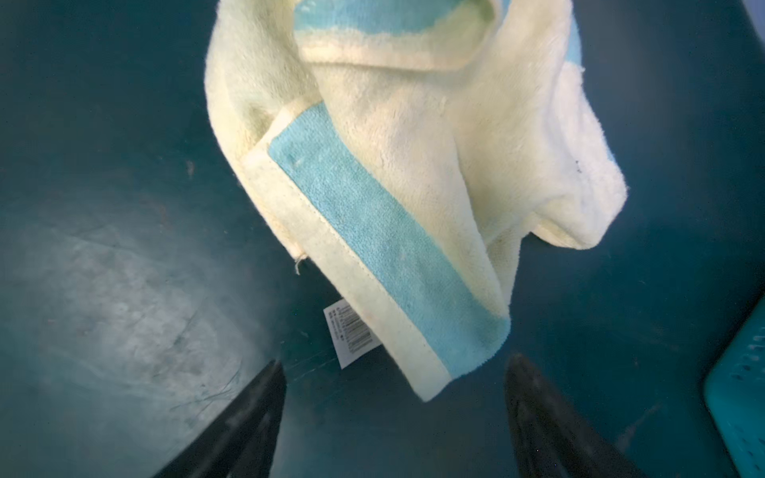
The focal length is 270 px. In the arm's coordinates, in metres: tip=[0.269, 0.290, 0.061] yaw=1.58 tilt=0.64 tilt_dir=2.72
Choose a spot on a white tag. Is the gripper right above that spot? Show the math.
White tag: pixel (354, 339)
Where the gripper would land: (354, 336)
Error right in the picture ≈ 0.001 m
Error up in the picture ≈ -0.001 m
Picture right, in the arm's axes = (cos(yaw), sin(yaw)) = (cos(1.58), sin(1.58)) = (-0.009, 1.000)
Picture up, in the arm's axes = (-sin(yaw), cos(yaw)) = (-1.000, -0.009)
Move = error right × picture right + error up × picture up = 0.001 × (-0.009, 1.000) + (-0.001) × (-1.000, -0.009) = (0.001, 0.001) m
New position = tip + move = (0.269, 0.290) + (0.001, 0.001) = (0.270, 0.291) m
Length of the move = √(0.001² + 0.001²) = 0.001 m
Lined up (within 0.02 m)? 0.001 < 0.02, so yes
